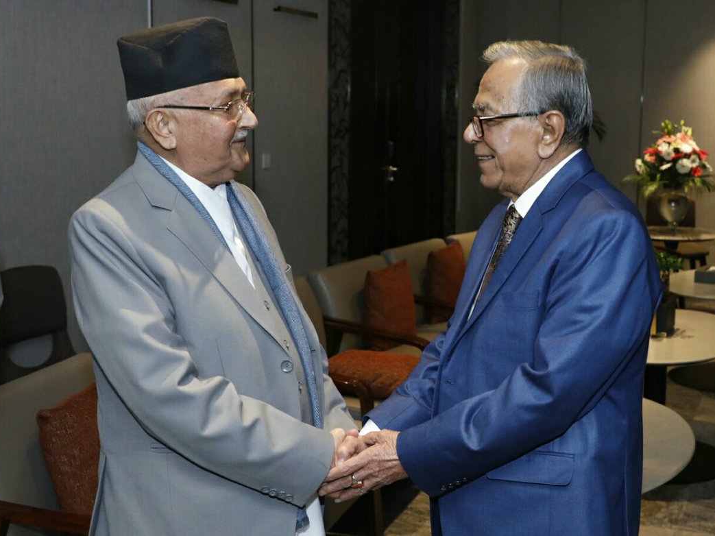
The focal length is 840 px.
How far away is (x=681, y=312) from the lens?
17.2 ft

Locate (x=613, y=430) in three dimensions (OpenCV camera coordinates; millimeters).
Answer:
(534, 337, 1752)

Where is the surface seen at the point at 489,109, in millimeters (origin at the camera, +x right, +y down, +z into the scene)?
(296, -355, 1883)

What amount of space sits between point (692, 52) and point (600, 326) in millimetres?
8543

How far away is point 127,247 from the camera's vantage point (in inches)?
65.6

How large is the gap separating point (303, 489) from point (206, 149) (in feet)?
2.49

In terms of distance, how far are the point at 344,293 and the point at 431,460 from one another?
2.91 m

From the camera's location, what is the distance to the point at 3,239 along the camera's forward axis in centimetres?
379

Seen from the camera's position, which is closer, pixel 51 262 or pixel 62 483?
pixel 62 483

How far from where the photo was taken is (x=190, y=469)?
175 centimetres

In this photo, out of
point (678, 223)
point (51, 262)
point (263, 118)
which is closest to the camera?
point (51, 262)

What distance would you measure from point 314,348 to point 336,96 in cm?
448

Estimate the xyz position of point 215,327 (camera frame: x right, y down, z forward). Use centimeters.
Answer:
(-29, 12, 172)

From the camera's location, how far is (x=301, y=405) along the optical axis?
6.24 ft

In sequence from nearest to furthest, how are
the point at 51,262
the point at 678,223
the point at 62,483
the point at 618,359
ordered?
the point at 618,359 → the point at 62,483 → the point at 51,262 → the point at 678,223

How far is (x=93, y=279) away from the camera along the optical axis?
166 cm

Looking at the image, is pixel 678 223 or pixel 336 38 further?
pixel 678 223

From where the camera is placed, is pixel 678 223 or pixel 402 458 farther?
pixel 678 223

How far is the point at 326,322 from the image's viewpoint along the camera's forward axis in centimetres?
453

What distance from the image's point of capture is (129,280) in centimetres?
164

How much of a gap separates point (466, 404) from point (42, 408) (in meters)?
1.37

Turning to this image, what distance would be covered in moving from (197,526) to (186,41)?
3.32 ft

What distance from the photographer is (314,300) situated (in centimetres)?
442
